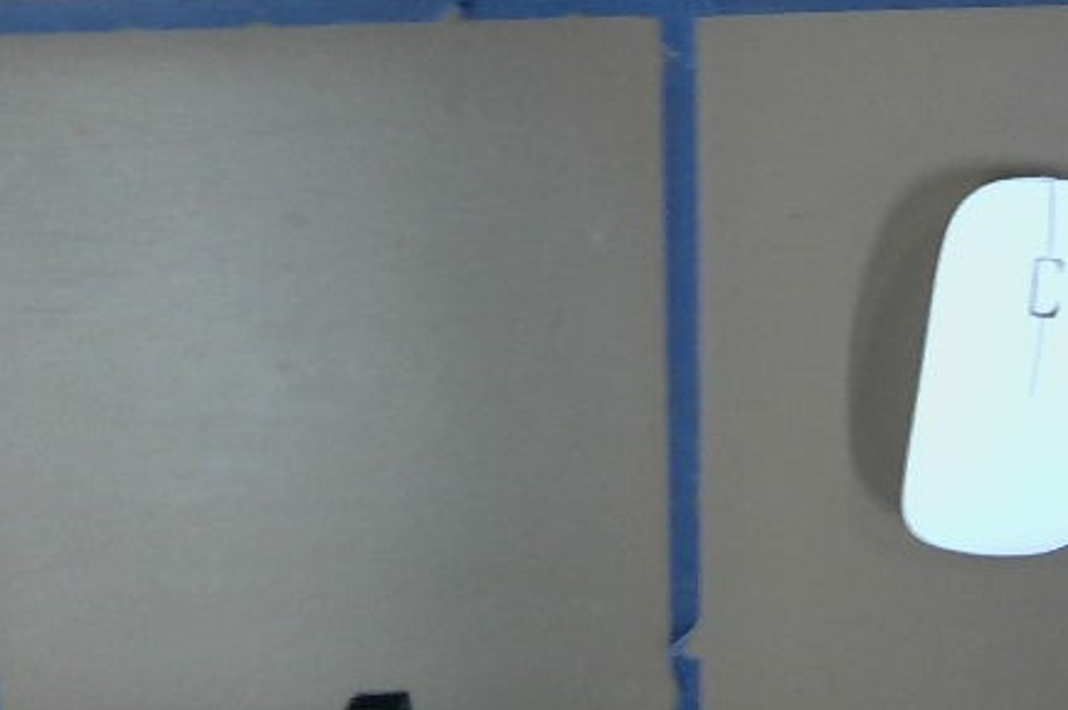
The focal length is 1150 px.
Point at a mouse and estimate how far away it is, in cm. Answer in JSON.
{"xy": [1037, 329], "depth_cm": 30.5}
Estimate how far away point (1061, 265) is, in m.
0.303
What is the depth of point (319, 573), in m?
0.364
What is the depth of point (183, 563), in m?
0.366
